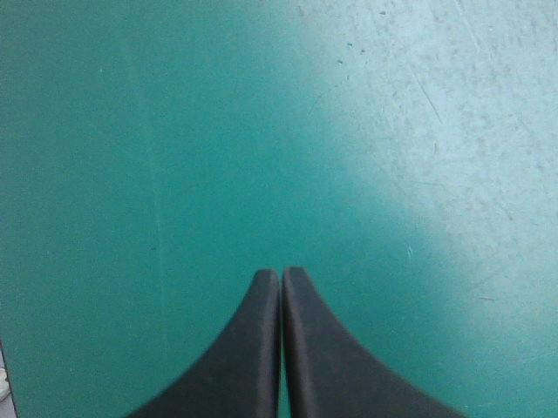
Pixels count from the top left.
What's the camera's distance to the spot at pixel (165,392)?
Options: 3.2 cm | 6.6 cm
6.6 cm
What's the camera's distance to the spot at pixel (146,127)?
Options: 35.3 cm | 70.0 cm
35.3 cm
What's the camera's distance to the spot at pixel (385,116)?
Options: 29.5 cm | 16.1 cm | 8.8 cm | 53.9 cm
29.5 cm
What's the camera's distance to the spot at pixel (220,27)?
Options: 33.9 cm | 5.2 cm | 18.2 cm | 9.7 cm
33.9 cm
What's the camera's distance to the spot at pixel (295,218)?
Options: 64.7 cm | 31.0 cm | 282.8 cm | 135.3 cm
31.0 cm
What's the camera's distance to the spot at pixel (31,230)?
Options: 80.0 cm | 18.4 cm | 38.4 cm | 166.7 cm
38.4 cm
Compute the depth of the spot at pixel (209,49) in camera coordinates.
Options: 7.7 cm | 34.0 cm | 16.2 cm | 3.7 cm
34.0 cm
